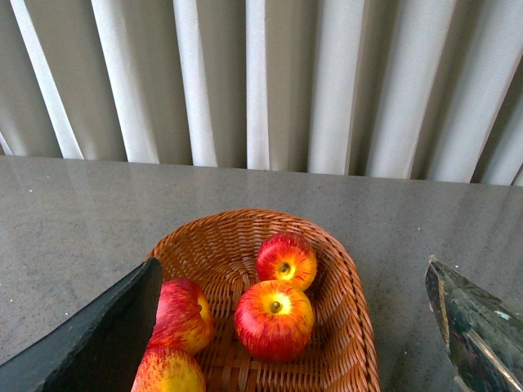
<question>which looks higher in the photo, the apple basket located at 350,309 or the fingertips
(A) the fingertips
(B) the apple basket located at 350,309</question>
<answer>A</answer>
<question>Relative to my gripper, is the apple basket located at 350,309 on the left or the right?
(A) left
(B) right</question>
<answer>B</answer>
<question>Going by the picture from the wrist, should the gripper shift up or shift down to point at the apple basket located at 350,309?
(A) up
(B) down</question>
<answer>B</answer>
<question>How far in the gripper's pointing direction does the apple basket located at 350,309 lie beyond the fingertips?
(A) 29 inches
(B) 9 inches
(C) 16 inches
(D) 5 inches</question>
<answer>D</answer>
